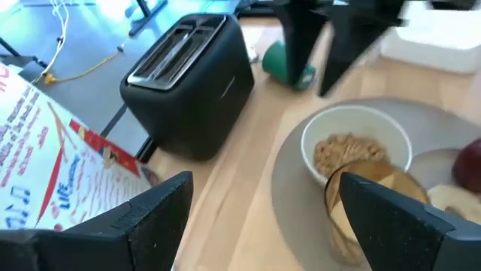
(1) Identify whether the bowl at (359, 120) is left or right of the gripper in the image.
Solution: right
(2) Give the straight-line distance between the toaster and the tool tip.
Solution: around 0.280 metres
(3) What advance is still needed to bring the fingertips level with the bowl at (359, 120)?
Solution: around 0.292 metres
